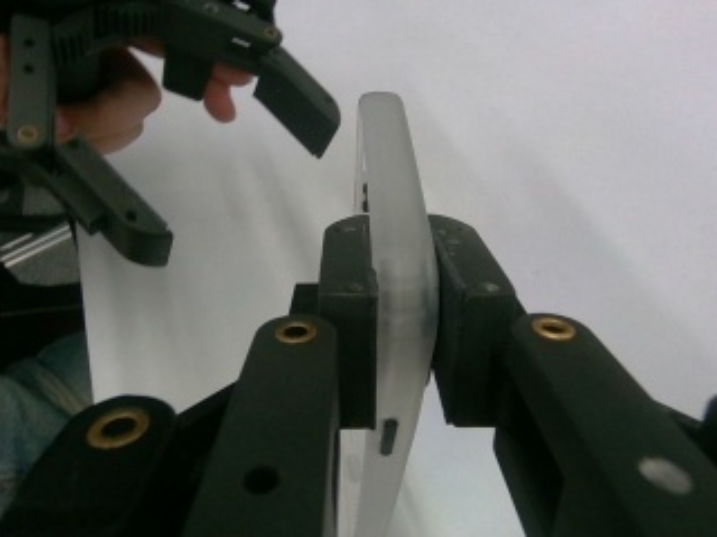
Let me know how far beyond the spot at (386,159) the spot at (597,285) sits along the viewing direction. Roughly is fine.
approx. 12 cm
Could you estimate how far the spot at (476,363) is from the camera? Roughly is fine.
approx. 8 cm
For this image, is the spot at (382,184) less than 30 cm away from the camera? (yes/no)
yes
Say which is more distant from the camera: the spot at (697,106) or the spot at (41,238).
the spot at (41,238)
